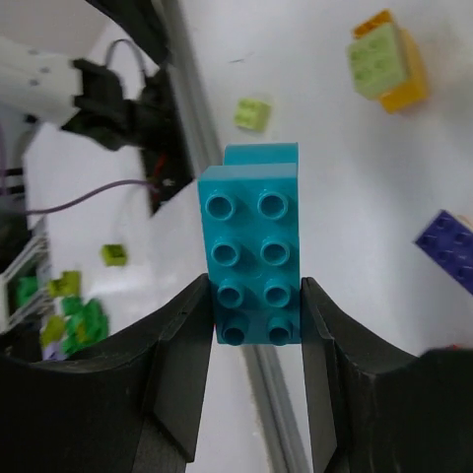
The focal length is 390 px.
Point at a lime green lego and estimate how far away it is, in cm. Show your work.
Position in the image: (376, 56)
Endpoints: (369, 33), (385, 92)
Span in the image = sqrt((385 - 369)^2 + (92 - 33)^2) = 61 px
True span: about 4.4 cm
Depth = focal length * true span / span in the image = 390 * 4.4 / 61 = 28.1 cm
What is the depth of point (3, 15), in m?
0.64
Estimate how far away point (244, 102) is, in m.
0.44
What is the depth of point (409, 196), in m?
0.33
